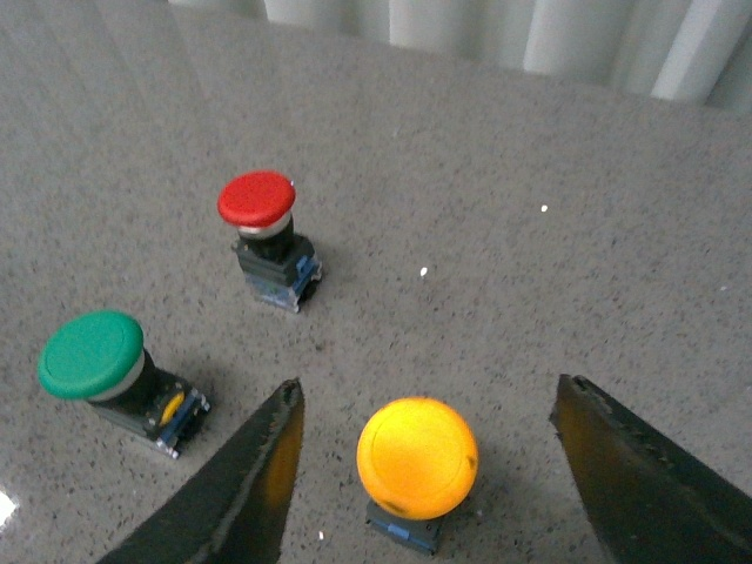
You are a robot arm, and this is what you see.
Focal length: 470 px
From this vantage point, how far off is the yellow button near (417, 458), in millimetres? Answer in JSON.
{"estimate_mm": 146}
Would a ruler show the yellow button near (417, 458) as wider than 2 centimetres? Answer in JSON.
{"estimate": true}
